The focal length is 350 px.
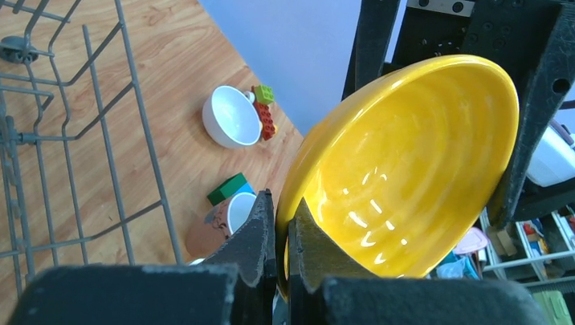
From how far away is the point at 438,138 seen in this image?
6.79 inches

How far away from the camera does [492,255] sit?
4.173 m

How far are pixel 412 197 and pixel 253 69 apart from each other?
0.729m

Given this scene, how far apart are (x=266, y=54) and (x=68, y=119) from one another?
21.14 inches

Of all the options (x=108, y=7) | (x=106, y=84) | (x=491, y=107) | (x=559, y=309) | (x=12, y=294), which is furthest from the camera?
(x=559, y=309)

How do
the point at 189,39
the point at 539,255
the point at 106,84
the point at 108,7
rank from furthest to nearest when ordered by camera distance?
the point at 539,255
the point at 189,39
the point at 108,7
the point at 106,84

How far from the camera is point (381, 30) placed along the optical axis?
201mm

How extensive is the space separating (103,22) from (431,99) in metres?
0.522

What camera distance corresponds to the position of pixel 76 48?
0.456m

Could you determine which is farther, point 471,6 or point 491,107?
point 471,6

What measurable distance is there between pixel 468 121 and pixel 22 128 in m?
0.427

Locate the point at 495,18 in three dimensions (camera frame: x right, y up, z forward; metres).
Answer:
(0.119, 0.083, 0.196)

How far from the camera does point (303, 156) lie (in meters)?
0.113

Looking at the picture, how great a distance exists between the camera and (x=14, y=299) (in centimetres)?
31.3

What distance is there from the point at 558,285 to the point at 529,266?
0.302m

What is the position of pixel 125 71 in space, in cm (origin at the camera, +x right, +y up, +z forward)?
(-23.9, 13.5, 50.6)

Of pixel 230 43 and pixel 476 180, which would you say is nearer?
pixel 476 180

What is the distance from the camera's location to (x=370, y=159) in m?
0.176

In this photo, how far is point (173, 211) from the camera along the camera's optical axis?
479mm

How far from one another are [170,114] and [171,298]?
54.5cm

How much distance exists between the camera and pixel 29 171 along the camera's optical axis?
0.359m

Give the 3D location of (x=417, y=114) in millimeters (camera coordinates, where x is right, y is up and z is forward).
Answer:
(61, 23, 162)

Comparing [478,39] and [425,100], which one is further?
[478,39]
